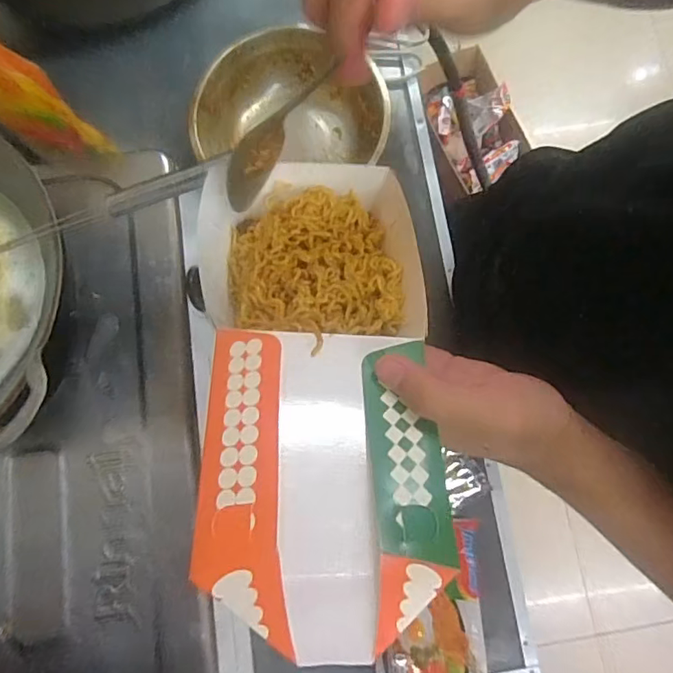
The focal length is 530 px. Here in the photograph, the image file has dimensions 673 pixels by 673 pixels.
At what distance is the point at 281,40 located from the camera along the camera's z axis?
0.56 metres

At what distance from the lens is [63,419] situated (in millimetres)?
478

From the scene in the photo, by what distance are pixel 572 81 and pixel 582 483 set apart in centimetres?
119.1

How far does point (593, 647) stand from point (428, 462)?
139.2cm

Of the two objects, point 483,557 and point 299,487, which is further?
point 483,557

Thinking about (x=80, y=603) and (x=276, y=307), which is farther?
(x=80, y=603)

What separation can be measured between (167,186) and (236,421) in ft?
0.73

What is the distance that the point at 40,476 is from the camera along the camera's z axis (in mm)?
497

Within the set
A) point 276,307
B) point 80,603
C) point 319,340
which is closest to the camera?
point 319,340

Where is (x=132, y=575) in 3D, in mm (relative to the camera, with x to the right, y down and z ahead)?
(-172, 198, 472)

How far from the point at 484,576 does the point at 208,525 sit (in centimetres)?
42.8

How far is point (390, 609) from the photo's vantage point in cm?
21.2

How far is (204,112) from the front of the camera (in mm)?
550

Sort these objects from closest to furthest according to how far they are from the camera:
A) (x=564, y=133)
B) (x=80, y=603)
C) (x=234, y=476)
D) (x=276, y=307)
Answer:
(x=234, y=476) → (x=276, y=307) → (x=80, y=603) → (x=564, y=133)

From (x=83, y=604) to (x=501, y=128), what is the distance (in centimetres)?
122.0

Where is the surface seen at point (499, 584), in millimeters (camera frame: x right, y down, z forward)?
(165, 247, 565)

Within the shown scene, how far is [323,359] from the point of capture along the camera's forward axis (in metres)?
0.26

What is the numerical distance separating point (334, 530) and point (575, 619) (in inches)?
56.28

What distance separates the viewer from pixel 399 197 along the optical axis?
31.0 centimetres

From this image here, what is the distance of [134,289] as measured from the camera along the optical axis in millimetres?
501

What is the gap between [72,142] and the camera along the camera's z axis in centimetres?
51.2

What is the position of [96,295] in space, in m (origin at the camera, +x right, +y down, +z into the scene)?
(-0.224, -0.039, 0.490)

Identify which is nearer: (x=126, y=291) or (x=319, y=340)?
(x=319, y=340)
